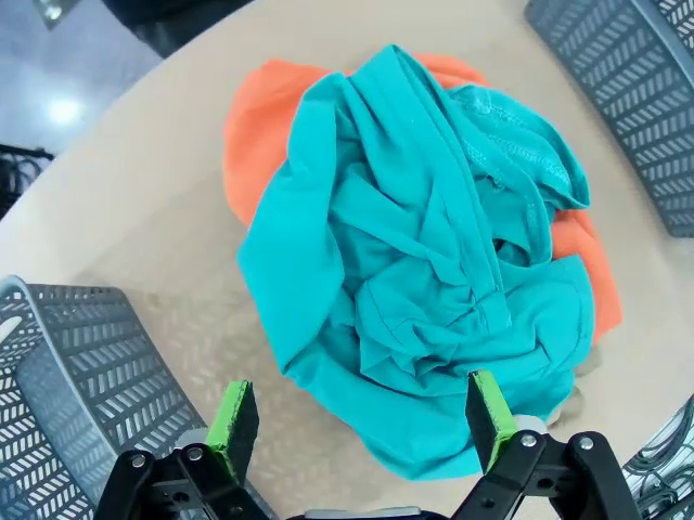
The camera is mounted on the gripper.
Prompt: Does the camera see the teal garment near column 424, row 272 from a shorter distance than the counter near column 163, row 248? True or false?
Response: True.

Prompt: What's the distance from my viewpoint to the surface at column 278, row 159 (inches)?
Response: It's 8.5 in away.

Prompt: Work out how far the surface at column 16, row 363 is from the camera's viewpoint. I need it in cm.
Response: The surface at column 16, row 363 sits about 30.5 cm away.

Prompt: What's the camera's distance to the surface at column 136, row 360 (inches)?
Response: 10.8 in or so.

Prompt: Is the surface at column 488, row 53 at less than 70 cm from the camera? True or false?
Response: True.

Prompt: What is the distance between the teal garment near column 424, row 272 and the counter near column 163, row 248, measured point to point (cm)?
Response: Roughly 23.3 cm in a straight line.

